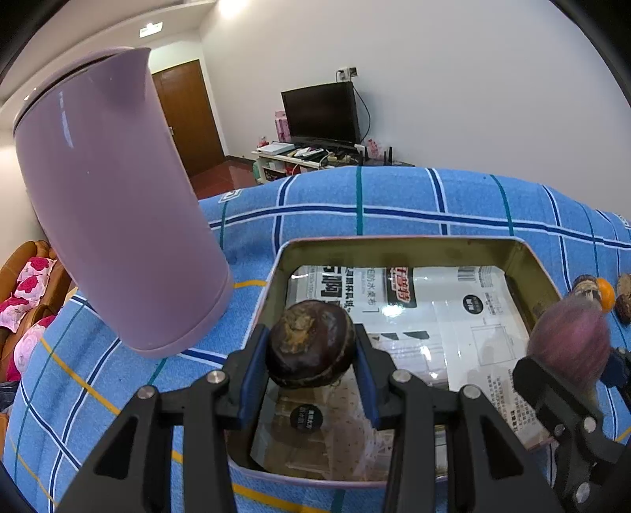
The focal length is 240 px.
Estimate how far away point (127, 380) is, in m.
0.15
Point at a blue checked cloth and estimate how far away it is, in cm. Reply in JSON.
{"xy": [237, 221], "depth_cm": 25.5}
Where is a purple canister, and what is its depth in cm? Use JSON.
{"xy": [114, 202], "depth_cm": 10.4}
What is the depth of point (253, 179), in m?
2.85
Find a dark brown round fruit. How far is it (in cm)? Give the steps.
Pixel: (312, 341)
Opposite edges: (268, 344), (355, 344)
Size in the image = 355 − 268 = 87 px
Actual size ≈ 3.8 cm
Distance from the camera = focal length × actual size / size in the image = 240 × 3.8 / 87 = 10.5 cm
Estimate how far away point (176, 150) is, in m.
0.15
